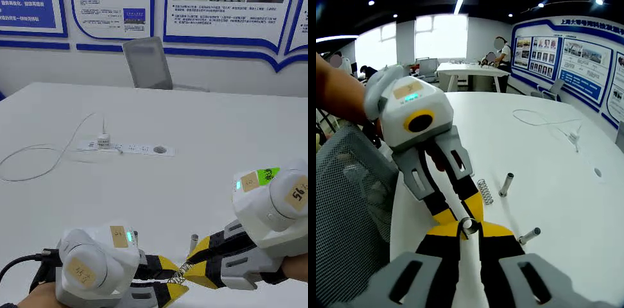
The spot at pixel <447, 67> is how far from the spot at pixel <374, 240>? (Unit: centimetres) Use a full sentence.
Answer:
As the crow flies, the spot at pixel <374, 240> to the spot at pixel <447, 67> is 268.1 centimetres.
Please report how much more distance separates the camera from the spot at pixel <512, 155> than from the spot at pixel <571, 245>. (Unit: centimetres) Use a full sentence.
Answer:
With the spot at pixel <571, 245> set to zero depth, the spot at pixel <512, 155> sits at 18.3 centimetres.
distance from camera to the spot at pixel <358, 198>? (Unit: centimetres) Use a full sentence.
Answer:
Seen from the camera, the spot at pixel <358, 198> lies at a depth of 16.7 centimetres.
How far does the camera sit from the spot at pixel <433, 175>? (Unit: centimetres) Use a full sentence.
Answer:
The camera is separated from the spot at pixel <433, 175> by 28.2 centimetres.
